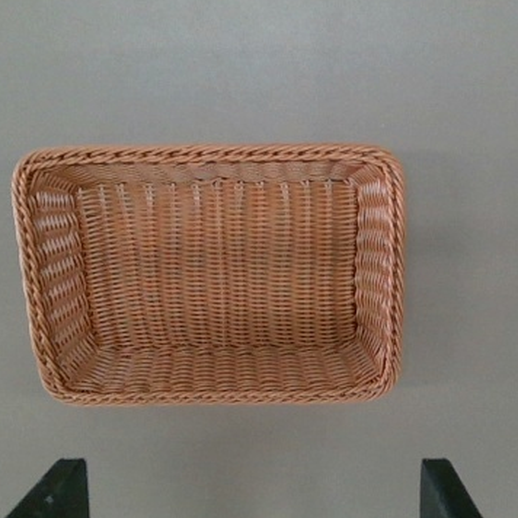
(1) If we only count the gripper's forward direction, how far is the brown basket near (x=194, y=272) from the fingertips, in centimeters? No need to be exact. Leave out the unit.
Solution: 40
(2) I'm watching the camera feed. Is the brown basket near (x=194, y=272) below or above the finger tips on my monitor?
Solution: above
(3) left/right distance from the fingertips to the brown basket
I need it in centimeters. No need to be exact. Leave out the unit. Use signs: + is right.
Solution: -9
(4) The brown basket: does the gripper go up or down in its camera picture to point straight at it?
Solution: up
